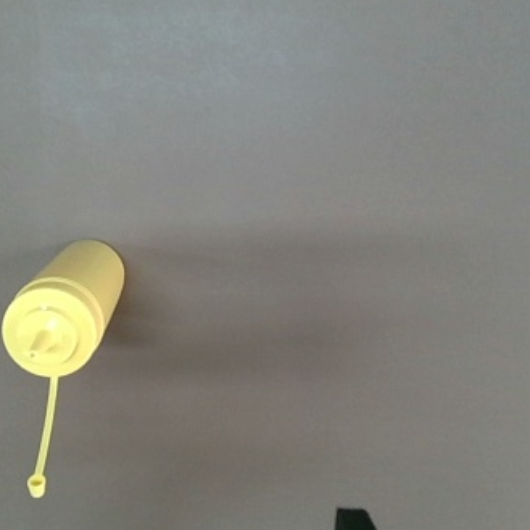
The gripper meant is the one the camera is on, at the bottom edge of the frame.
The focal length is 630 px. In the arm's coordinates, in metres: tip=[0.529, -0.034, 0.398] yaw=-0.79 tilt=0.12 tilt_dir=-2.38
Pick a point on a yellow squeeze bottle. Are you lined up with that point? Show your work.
Yellow squeeze bottle: at (57, 319)
Going straight down, the gripper lands at: (182, 256)
Error right in the picture ≈ -0.076 m
Error up in the picture ≈ -0.009 m
Picture right, in the arm's axes = (cos(yaw), sin(yaw)) = (cos(-0.79), sin(-0.79)) = (0.704, -0.710)
Picture up, in the arm's axes = (-sin(yaw), cos(yaw)) = (0.710, 0.704)
Move = error right * picture right + error up * picture up = -0.076 * (0.704, -0.710) + (-0.009) * (0.710, 0.704) = (-0.060, 0.048) m
New position = tip + move = (0.529, -0.034) + (-0.060, 0.048) = (0.469, 0.014) m
Length of the move = sqrt((-0.060)^2 + 0.048^2) = 0.077 m
Lined up (within 0.02 m)? 0.077 >= 0.02, so no
